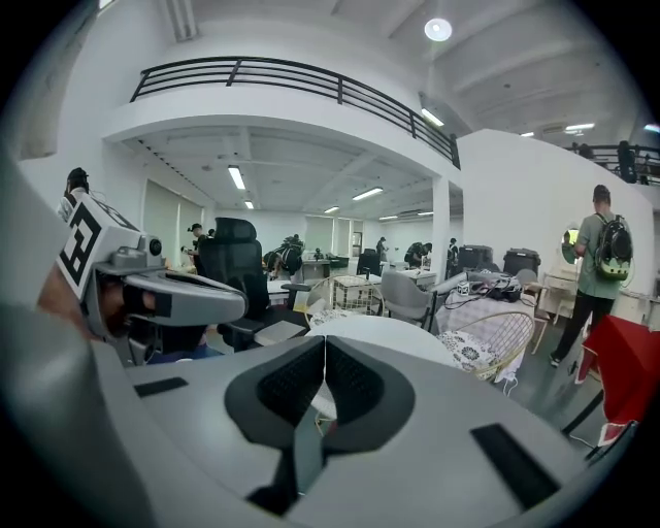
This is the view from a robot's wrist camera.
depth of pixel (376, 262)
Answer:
About 3.67 meters.
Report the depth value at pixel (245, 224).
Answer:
About 1.07 meters.
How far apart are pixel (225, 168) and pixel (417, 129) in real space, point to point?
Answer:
About 4.12 meters.
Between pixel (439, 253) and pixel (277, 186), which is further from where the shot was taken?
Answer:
Pixel (277, 186).
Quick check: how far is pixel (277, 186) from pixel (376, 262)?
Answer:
About 3.43 meters.
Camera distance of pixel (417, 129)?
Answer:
About 2.29 meters.
